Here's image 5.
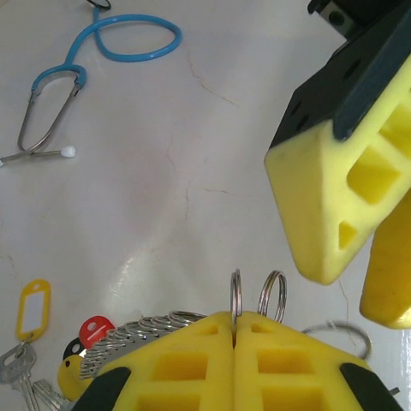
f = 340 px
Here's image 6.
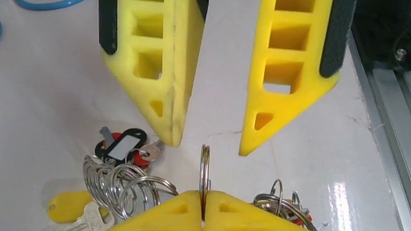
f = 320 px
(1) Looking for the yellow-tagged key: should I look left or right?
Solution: left
